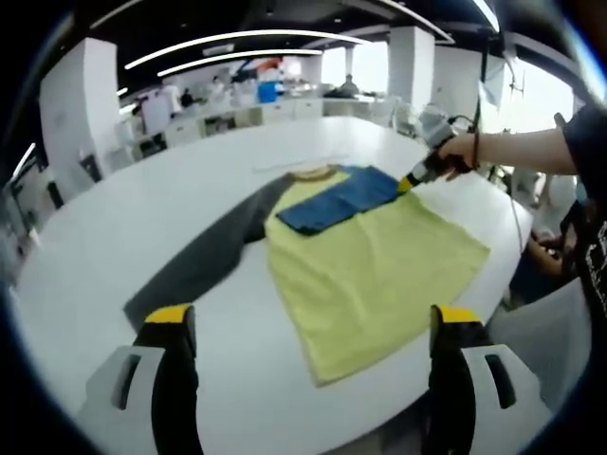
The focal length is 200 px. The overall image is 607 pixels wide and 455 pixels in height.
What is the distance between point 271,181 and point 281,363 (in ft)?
1.280

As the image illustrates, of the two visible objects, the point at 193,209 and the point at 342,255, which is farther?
the point at 193,209

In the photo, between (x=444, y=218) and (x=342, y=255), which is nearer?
(x=342, y=255)

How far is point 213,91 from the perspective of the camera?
4557 mm

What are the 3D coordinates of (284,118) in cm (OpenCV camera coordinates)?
(-32.9, -126.4, 221.6)

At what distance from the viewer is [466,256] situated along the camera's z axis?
10.87 inches

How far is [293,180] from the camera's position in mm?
466

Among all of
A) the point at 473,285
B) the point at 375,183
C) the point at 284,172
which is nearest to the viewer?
the point at 473,285

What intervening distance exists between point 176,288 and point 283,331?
0.169 meters

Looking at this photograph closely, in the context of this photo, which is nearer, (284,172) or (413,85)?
(284,172)

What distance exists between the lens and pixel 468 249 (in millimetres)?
287

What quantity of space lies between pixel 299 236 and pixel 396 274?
0.162 meters

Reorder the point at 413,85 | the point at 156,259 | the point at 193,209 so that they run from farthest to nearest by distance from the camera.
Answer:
the point at 413,85 → the point at 193,209 → the point at 156,259

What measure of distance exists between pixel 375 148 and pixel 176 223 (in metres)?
0.663

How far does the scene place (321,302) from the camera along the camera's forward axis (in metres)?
0.234

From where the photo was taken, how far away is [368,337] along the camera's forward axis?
19.5 cm

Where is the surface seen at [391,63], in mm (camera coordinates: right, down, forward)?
(1834, -3654, 3259)

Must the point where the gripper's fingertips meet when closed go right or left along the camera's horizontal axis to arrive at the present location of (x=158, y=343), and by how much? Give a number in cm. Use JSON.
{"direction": "left", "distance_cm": 6.6}

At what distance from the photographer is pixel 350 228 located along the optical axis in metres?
0.333

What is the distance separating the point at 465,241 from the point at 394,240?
0.523 feet

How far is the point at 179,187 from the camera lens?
0.478 metres

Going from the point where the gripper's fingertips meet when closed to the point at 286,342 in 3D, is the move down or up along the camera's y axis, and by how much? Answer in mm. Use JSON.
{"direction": "down", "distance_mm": 82}

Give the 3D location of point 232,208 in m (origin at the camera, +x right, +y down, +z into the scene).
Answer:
(-0.159, -0.030, 0.390)

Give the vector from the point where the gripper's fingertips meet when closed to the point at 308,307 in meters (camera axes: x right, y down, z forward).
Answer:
(0.000, 0.052, 0.104)

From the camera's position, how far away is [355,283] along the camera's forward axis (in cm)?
25.3

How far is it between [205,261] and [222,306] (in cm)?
8.8

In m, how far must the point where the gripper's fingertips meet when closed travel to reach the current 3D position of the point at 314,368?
0.111
